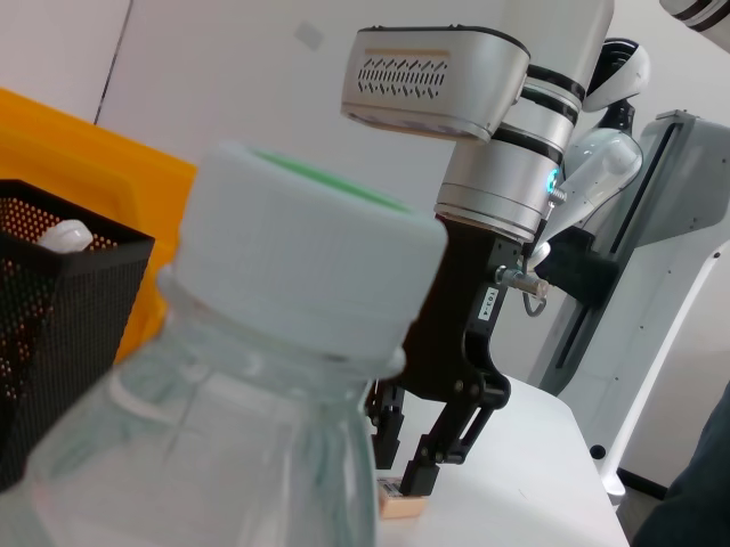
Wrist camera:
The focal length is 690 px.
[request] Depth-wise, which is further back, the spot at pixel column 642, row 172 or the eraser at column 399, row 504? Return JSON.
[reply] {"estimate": "spot at pixel column 642, row 172"}
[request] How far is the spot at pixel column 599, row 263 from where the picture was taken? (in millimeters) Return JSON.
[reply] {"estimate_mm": 1958}
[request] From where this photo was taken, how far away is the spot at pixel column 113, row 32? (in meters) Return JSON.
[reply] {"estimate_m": 0.773}
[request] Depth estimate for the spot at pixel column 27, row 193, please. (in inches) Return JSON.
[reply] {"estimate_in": 12.6}
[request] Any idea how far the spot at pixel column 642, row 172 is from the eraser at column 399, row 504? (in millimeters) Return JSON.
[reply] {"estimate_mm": 1826}
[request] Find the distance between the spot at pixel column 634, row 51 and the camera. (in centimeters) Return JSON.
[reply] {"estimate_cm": 194.6}
